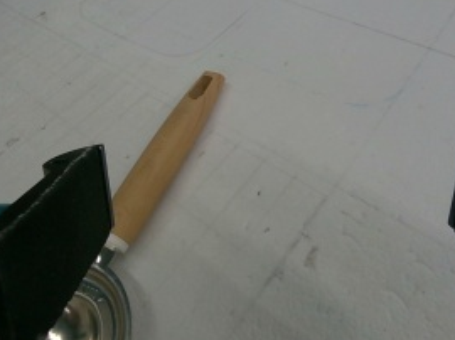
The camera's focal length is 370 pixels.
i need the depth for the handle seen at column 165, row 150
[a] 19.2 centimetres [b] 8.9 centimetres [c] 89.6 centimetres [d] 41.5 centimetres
a
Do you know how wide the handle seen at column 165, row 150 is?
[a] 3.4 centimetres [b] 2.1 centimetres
b
